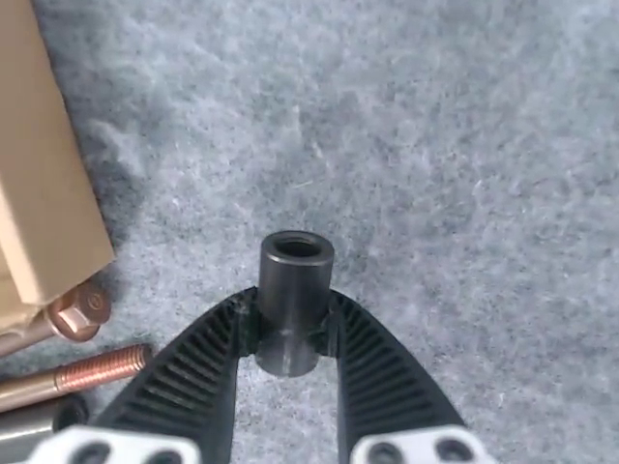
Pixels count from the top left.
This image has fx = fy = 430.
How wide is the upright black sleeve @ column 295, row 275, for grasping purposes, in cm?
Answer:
Approximately 1.9 cm.
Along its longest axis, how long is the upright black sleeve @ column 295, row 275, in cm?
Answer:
Approximately 3.9 cm.
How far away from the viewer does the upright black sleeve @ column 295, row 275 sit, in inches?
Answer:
Approximately 4.1 in.
